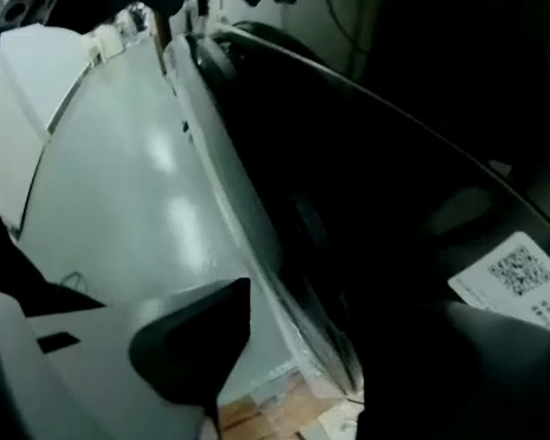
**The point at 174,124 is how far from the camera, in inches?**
It's 48.1 in away.

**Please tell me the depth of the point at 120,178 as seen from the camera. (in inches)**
I'd estimate 39.4 in.

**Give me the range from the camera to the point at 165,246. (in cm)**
The depth is 80.7 cm.

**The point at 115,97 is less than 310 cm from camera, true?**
Yep.

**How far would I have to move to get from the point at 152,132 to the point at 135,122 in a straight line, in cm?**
My estimate is 25.3 cm.

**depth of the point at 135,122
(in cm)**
Estimated at 127.2 cm.

